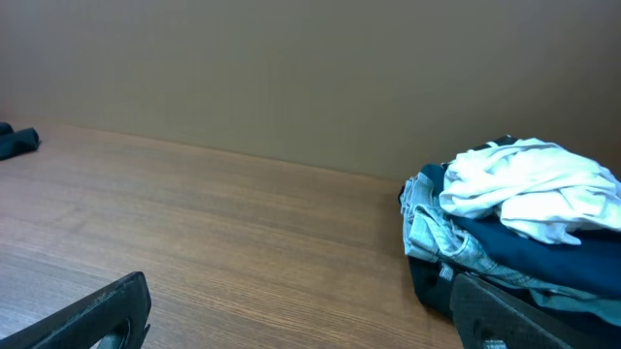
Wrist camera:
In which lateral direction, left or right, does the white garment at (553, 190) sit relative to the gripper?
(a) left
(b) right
(b)
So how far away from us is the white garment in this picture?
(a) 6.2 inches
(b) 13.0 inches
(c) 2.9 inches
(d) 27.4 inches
(b)
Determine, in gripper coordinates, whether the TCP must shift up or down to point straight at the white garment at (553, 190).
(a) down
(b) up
(a)
